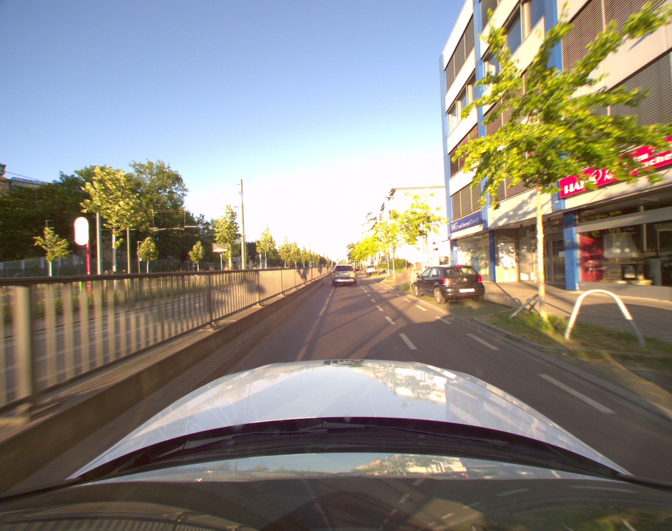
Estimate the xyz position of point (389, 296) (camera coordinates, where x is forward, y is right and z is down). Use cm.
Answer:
(1206, 232, 155)

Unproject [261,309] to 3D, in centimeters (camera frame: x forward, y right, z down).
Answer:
(650, -203, 117)

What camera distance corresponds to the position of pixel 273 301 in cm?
762

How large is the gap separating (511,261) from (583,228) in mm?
5611

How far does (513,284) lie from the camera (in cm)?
1288

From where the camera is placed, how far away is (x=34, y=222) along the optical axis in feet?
124

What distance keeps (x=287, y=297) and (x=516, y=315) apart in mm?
7108

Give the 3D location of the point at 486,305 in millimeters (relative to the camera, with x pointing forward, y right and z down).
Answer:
(8551, 4962, 1403)

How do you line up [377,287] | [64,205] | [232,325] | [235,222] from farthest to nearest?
1. [64,205]
2. [235,222]
3. [377,287]
4. [232,325]

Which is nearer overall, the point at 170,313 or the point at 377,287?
the point at 170,313

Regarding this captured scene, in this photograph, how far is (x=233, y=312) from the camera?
523cm

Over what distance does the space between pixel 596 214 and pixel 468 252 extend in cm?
949

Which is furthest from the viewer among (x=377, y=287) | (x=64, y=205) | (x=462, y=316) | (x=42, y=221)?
(x=64, y=205)

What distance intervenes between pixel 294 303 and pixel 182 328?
5.83 metres

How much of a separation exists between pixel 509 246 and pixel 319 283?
12915 mm

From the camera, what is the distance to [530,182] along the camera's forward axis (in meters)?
5.60

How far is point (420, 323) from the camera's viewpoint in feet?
21.3

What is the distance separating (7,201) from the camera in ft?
129

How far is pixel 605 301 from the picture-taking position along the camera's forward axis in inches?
284

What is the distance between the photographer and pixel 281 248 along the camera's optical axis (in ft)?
131

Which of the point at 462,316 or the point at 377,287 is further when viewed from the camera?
the point at 377,287

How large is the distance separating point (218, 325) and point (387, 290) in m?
11.9

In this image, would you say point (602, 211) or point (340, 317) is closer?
point (340, 317)
